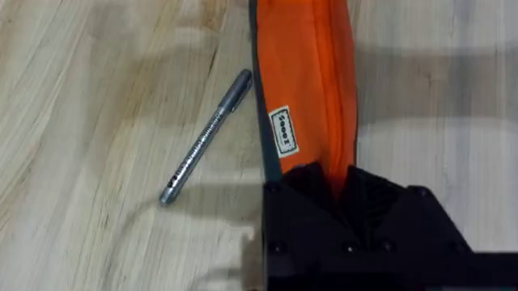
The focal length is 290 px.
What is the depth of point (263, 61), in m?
0.23
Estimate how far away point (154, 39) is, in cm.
29.6
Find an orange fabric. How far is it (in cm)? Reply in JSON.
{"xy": [304, 35], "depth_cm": 19.2}
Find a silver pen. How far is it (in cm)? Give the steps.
Location: (241, 85)
Opposite edges: (161, 205), (250, 71)
Apparent size = sqrt((250 - 161)^2 + (205 - 71)^2) = 161 px
Real size: about 14.6 cm
Depth = focal length * real size / apparent size = 290 * 14.6 / 161 = 26.3 cm
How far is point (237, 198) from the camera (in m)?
0.26
